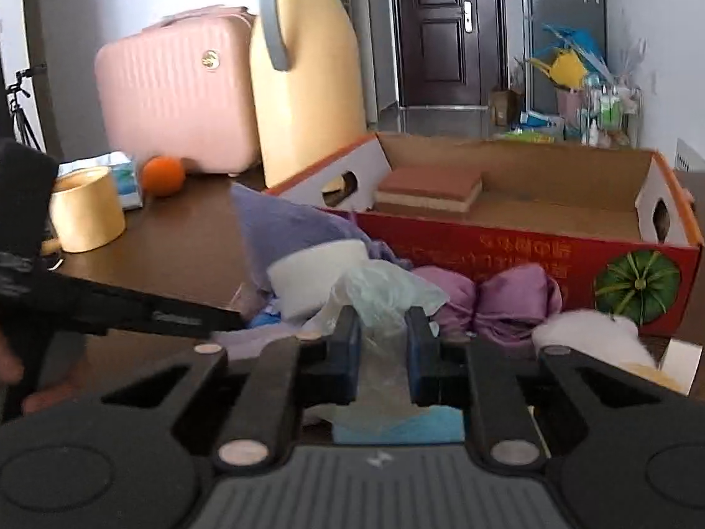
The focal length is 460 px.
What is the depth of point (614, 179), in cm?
45.2
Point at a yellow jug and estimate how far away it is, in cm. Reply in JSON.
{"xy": [303, 52], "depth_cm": 50.4}
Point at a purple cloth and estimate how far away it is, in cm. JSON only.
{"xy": [275, 226], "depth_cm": 31.5}
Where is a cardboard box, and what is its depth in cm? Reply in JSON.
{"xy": [575, 209], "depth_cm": 46.6}
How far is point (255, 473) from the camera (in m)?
0.06
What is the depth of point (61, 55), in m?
3.37
